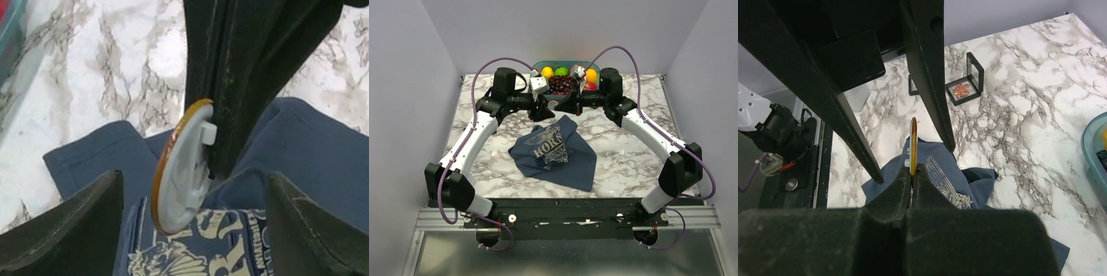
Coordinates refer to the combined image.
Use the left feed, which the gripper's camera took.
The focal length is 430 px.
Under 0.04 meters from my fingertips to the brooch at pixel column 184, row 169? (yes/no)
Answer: Yes
